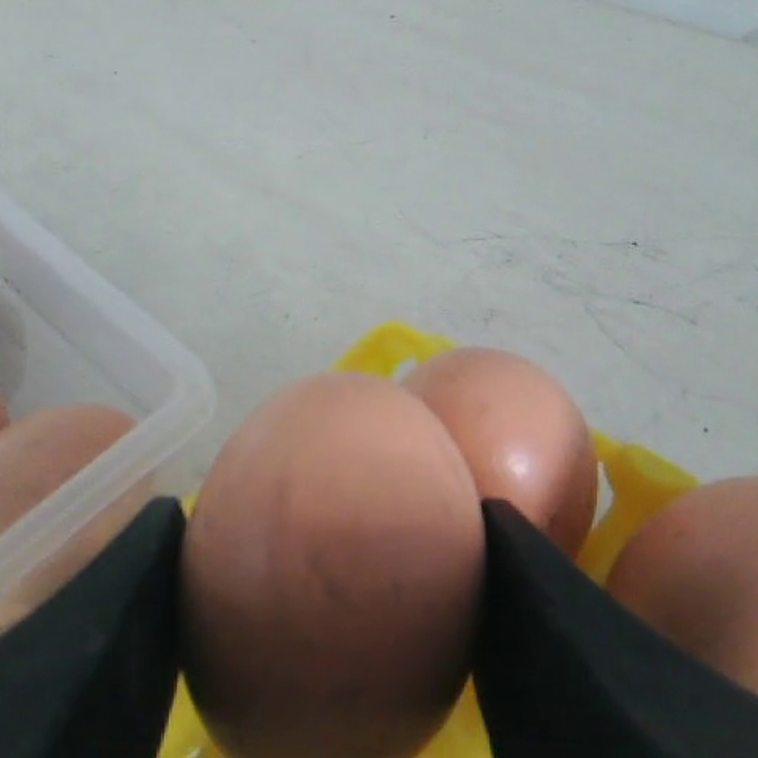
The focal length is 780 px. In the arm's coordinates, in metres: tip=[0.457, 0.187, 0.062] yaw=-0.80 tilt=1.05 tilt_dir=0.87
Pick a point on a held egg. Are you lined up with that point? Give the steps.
Held egg: at (332, 553)
Spot straight below the gripper: (330, 552)
Gap right in the image ~ 0.004 m
Gap up in the image ~ -0.014 m
Image right, in the arm's axes = (cos(yaw), sin(yaw)) = (cos(-0.80), sin(-0.80)) = (0.697, -0.717)
Image up, in the arm's axes = (-sin(yaw), cos(yaw)) = (0.717, 0.697)
Move = gap right * image right + gap up * image up = 0.004 * (0.697, -0.717) + (-0.014) * (0.717, 0.697) = (-0.007, -0.013) m
Target = tip + move = (0.457, 0.187) + (-0.007, -0.013) = (0.450, 0.174) m
Length of the move = sqrt((-0.007)**2 + (-0.013)**2) = 0.015 m
Lined up (within 0.02 m)? 0.015 < 0.02, so yes
